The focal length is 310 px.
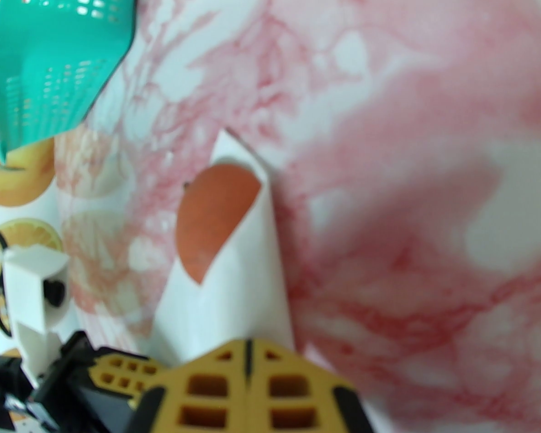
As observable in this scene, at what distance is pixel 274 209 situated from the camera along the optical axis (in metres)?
0.101

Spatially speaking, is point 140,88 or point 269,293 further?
point 140,88

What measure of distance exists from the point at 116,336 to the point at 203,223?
274 mm

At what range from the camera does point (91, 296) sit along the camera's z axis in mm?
353

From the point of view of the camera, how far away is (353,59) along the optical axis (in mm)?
73

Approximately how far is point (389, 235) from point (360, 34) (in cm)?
5.5

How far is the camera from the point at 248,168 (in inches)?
4.08

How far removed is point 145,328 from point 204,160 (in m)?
0.153

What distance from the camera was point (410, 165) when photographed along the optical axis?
0.068 m

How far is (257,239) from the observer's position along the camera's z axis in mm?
93

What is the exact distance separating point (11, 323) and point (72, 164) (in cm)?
29.2

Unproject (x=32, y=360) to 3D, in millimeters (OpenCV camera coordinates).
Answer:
(-155, 99, 132)

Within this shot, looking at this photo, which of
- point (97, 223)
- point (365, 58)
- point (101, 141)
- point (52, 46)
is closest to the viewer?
point (365, 58)

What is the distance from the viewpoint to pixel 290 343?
0.319ft

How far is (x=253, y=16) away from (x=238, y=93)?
32 millimetres

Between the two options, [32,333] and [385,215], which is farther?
[32,333]

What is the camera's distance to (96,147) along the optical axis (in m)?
0.247

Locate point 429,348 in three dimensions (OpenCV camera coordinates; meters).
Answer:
(0.044, 0.036, 0.068)

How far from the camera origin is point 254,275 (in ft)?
0.302

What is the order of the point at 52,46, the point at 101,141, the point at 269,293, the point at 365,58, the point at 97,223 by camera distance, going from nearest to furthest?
1. the point at 365,58
2. the point at 269,293
3. the point at 52,46
4. the point at 101,141
5. the point at 97,223

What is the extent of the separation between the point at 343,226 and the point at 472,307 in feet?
0.144

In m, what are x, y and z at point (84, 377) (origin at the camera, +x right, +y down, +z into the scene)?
(-0.114, 0.103, 0.140)

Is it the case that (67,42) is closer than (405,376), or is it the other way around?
(405,376)
